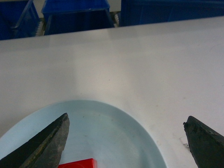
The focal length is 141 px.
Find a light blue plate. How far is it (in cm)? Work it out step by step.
Pixel: (105, 133)
Edge pixels: (82, 159), (88, 100)
Span in the image = √((88 - 82)² + (159 - 100)²) = 59 px
Real span ≈ 6.6 cm
Distance = focal length × real span / span in the image = 141 × 6.6 / 59 = 15.8 cm
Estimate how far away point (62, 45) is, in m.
0.25
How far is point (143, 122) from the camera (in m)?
0.17
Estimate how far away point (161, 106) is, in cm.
19.0
